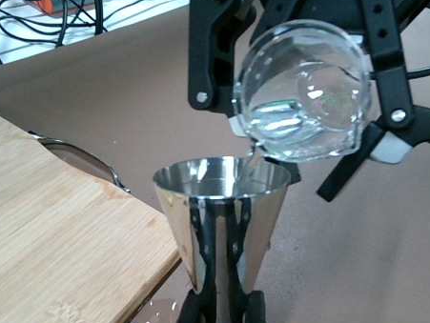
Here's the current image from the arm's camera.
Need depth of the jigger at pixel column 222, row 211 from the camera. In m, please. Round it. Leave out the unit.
0.11
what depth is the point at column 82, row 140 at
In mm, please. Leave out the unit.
351
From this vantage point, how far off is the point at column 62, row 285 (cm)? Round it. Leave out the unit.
23
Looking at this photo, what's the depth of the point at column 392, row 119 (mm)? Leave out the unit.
144
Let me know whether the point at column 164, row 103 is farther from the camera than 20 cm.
Yep
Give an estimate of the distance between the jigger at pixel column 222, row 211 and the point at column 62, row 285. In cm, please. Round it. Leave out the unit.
16
